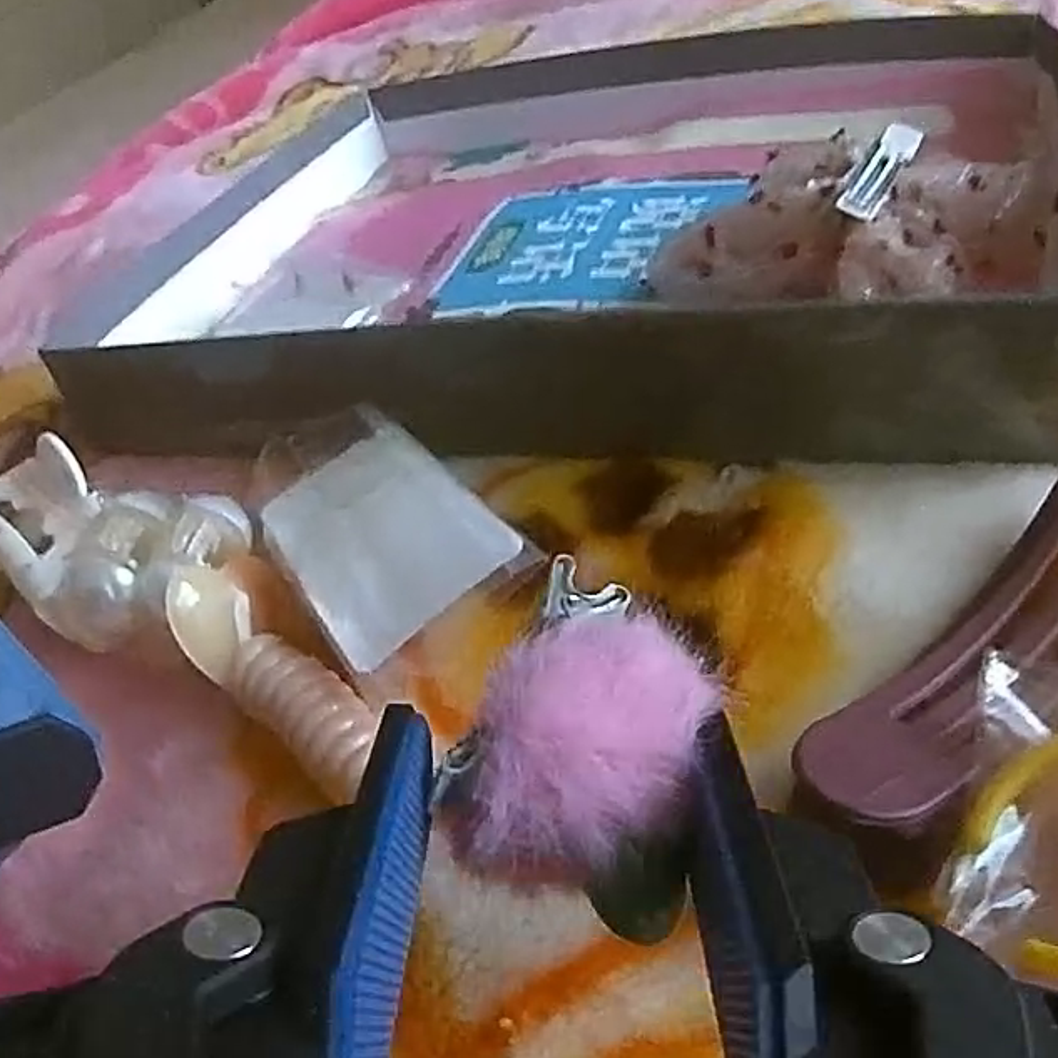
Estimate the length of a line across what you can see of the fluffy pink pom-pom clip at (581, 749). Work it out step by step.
True span ≈ 3.5 cm
Endpoints: (532, 880), (637, 605)
Span in the image = √((637 − 532)² + (880 − 605)²) = 294 px
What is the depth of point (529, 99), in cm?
42.5
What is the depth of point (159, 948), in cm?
7.5
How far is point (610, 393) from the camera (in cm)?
22.3
